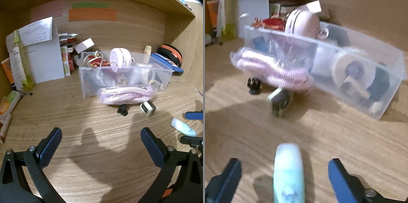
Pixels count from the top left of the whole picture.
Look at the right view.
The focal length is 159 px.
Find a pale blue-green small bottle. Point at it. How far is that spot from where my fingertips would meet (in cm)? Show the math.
Where the fingertips would meet: at (286, 165), depth ~ 12.9 cm
Pale blue-green small bottle: at (289, 187), depth ~ 11.5 cm
Forward = object depth - fingertip depth = 11.5 - 12.9 = -1.4 cm
Right of the fingertips ~ 0.3 cm
Down from the fingertips ~ 1.4 cm
Straight-line distance = sqrt(forward**2 + right**2 + down**2) = sqrt((-1.4)**2 + 0.3**2 + 1.4**2) = 2.0 cm
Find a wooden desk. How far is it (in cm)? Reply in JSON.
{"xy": [364, 161], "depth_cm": 14.7}
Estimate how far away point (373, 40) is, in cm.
25.1
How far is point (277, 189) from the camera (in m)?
0.115
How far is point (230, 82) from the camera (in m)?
0.242
